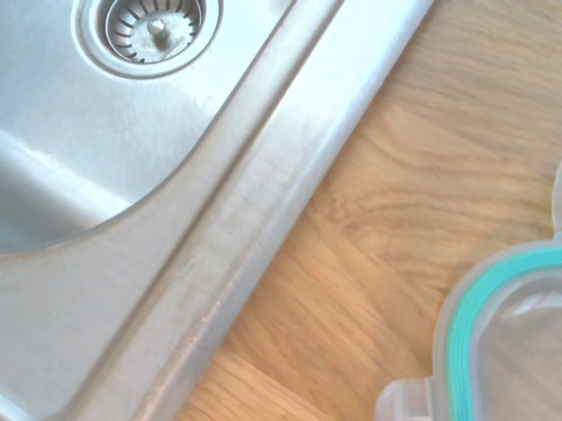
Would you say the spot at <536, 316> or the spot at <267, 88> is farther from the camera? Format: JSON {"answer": "spot at <267, 88>"}
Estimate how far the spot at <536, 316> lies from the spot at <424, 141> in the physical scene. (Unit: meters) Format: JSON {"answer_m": 0.066}
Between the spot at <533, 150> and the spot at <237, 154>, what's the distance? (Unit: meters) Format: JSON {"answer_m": 0.099}
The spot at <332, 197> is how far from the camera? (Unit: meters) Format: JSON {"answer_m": 0.180}
